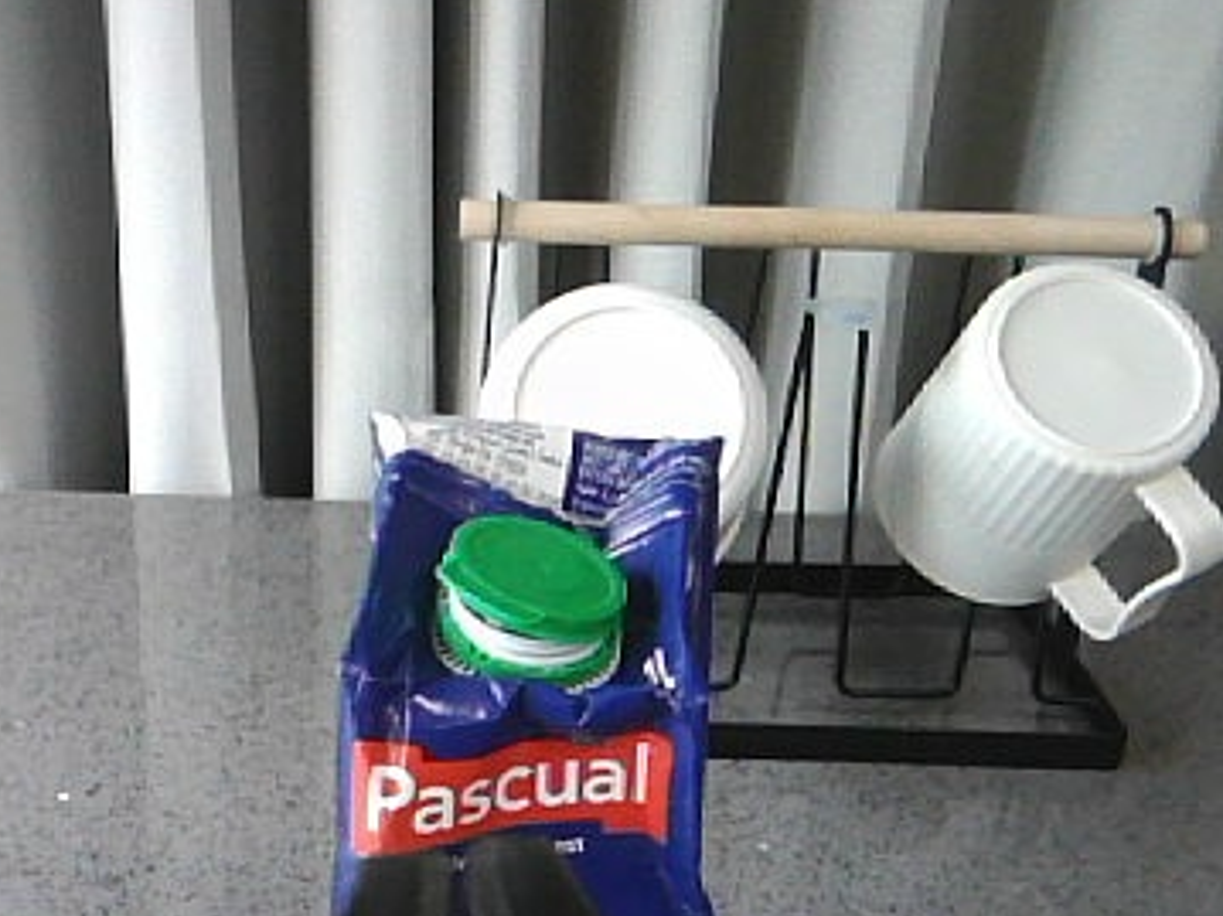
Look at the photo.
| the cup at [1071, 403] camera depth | 0.51 m |
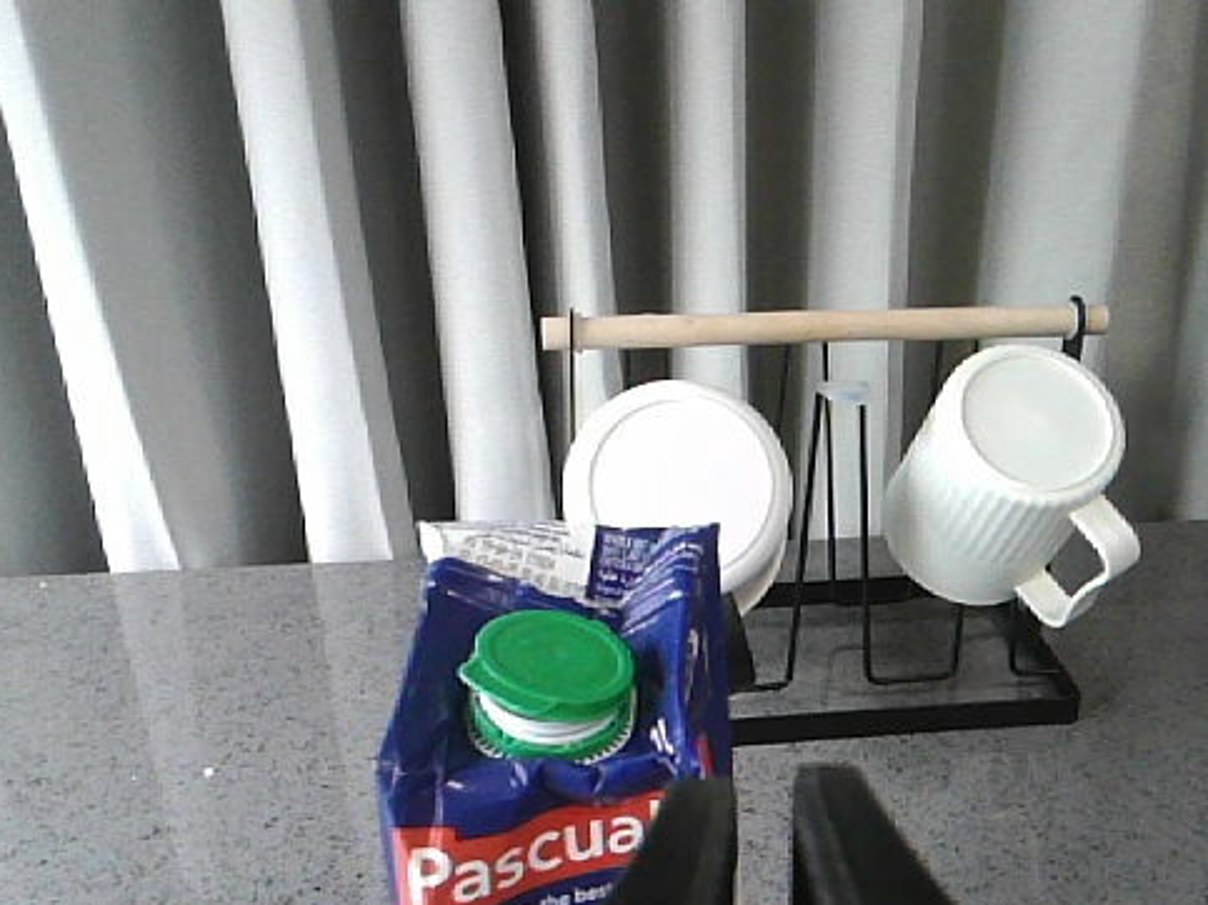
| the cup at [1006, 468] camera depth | 0.48 m |
